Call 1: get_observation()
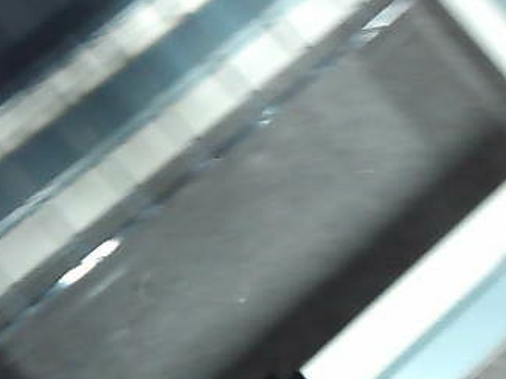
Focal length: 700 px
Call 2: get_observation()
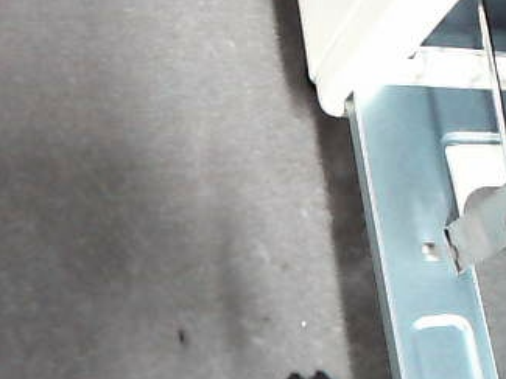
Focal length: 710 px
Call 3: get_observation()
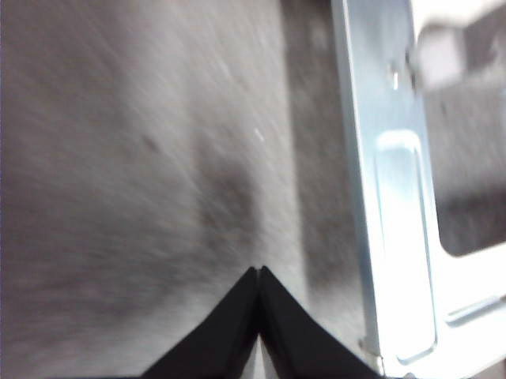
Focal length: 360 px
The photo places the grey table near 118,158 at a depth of 11.7 cm.
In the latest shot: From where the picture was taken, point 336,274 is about 15.1 cm away.
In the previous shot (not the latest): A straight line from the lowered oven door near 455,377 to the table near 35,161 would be 14.8 cm long.
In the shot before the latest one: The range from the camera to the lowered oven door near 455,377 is 19.5 cm.
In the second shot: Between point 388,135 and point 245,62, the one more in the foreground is point 388,135.
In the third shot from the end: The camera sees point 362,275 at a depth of 29.7 cm.
